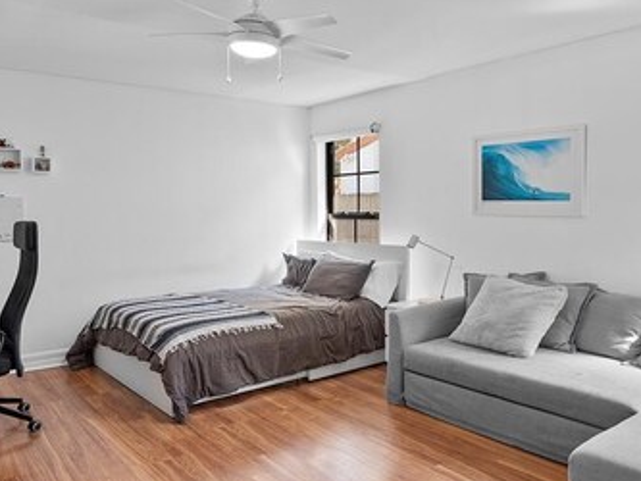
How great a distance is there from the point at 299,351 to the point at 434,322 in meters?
1.01

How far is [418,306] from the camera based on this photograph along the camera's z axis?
397cm

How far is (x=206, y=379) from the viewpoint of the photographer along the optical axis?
380cm

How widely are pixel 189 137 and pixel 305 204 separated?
1.55 m

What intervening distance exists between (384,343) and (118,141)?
2.93 metres

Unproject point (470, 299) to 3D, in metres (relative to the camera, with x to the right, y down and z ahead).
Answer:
(1.09, 0.42, 4.17)

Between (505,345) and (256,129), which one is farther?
(256,129)

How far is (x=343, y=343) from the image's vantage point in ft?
14.9

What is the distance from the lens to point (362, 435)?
342 cm

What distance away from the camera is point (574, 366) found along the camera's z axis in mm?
3214

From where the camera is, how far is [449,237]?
16.1 feet

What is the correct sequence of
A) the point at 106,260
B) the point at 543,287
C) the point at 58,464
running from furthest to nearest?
the point at 106,260 > the point at 543,287 > the point at 58,464

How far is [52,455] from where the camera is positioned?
3.24 metres

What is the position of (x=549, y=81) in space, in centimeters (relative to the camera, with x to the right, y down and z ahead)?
(168, -117, 412)

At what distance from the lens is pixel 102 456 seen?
3210mm

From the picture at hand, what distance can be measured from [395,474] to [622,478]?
45.3 inches

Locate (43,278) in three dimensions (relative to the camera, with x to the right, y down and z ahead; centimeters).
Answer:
(-228, 30, 485)

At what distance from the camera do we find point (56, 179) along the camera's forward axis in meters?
4.88

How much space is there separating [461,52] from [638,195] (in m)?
1.59

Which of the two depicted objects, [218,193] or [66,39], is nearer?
[66,39]

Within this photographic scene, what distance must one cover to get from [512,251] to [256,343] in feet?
6.77

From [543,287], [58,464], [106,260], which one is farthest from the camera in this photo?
[106,260]

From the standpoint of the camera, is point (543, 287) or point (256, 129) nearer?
point (543, 287)
